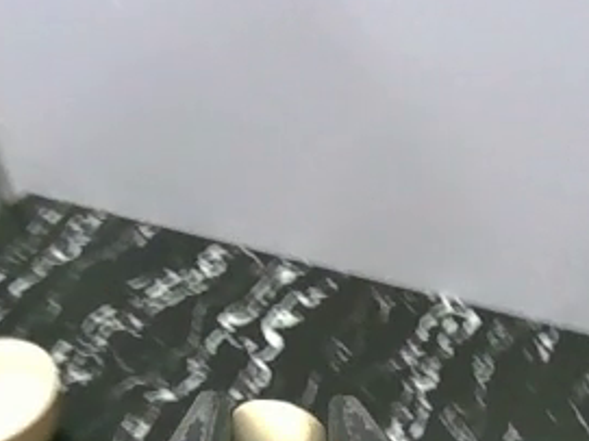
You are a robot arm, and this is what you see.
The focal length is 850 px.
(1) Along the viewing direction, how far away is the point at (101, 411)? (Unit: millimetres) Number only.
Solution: 668
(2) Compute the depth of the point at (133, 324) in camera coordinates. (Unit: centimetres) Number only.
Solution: 75.6
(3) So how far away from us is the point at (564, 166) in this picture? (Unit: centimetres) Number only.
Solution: 62.8
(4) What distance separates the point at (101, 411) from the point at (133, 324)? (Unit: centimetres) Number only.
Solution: 10.7
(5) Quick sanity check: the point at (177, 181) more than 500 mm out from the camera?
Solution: yes
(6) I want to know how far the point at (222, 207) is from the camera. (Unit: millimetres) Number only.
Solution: 825
